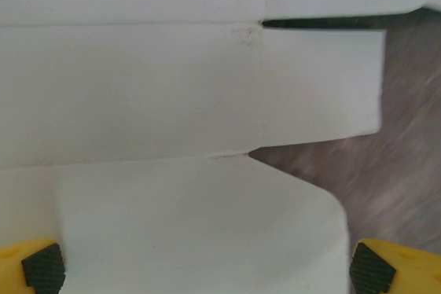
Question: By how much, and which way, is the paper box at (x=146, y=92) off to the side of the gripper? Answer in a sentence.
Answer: The side offset from the fingertips to the paper box at (x=146, y=92) works out to 1.9 centimetres to the left.

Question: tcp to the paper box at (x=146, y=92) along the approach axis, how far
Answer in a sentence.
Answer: Moving straight along its axis, the tool tip reaches the level of the paper box at (x=146, y=92) after 2.6 centimetres.

